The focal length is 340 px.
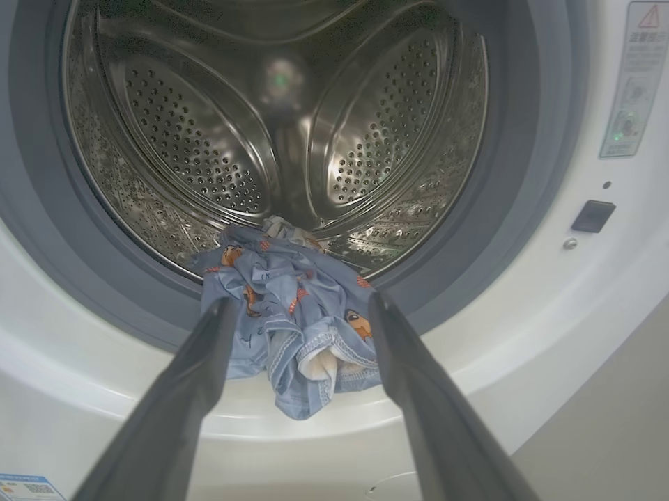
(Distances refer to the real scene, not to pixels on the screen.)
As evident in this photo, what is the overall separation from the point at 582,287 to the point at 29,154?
355mm

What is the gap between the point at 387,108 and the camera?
53.4cm

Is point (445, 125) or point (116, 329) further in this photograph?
point (445, 125)

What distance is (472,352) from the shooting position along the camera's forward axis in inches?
11.11

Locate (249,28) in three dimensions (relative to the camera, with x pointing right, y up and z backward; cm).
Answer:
(-10.9, 28.6, -43.9)

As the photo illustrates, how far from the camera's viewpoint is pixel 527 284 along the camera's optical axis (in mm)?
249

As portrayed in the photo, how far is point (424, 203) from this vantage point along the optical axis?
1.729 ft

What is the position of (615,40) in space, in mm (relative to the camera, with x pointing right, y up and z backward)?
(133, 100, -166)

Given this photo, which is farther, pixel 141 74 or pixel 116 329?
pixel 141 74

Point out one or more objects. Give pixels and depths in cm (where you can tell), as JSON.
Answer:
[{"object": "steel drum", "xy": [200, 139], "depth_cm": 52.0}, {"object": "clothes", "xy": [291, 314]}]

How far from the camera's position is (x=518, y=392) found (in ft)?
0.960

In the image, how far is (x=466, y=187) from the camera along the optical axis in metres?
0.290

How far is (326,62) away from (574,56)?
369 millimetres

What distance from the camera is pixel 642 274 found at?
236mm

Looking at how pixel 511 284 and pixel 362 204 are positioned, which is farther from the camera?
pixel 362 204

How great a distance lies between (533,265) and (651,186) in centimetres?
7.8

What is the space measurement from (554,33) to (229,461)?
41.3cm

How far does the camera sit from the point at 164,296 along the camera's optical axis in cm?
26.5
